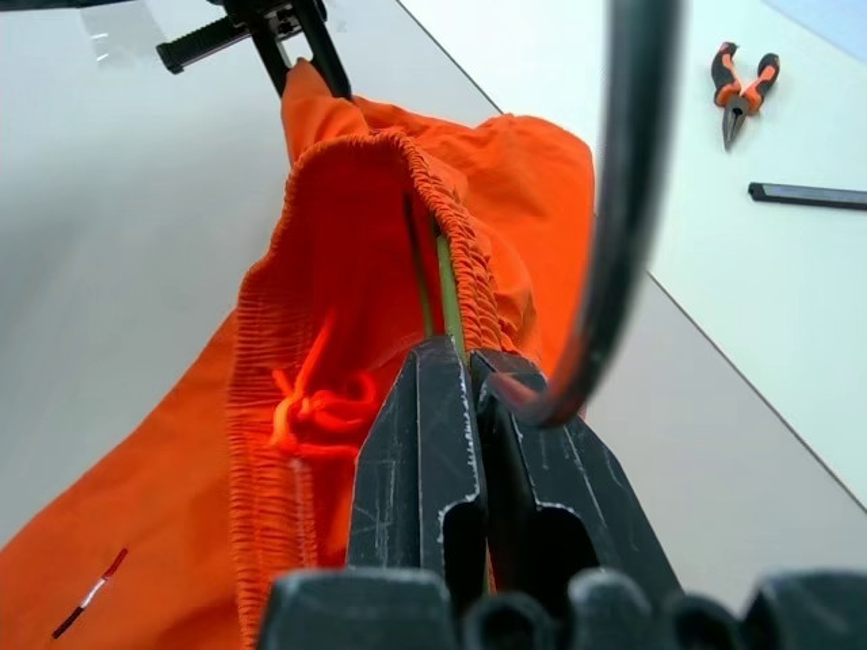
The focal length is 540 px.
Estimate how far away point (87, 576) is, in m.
0.215
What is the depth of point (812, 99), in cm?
46.3
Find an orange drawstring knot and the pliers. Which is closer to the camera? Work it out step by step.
Orange drawstring knot: pixel (329, 412), depth ≈ 15.3 cm
Pliers: pixel (738, 102), depth ≈ 43.9 cm
Depths: 15.3 < 43.9
Answer: orange drawstring knot
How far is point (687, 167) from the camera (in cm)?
40.6
